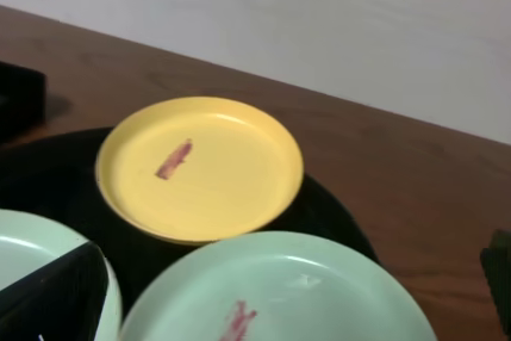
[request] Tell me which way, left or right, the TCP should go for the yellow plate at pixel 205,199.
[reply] Left.
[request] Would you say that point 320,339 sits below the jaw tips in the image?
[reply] Yes.
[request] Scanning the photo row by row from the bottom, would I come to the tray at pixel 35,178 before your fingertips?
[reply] No.
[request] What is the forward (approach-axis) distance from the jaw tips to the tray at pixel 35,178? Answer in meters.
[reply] 0.205 meters.
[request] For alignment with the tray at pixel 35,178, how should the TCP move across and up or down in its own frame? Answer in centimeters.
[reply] 21.4 centimeters to the left; 10.4 centimeters down.
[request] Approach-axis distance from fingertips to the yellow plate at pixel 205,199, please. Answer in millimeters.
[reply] 203 millimeters.
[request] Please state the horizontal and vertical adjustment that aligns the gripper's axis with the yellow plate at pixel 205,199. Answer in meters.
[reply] 0.069 meters to the left; 0.123 meters down.
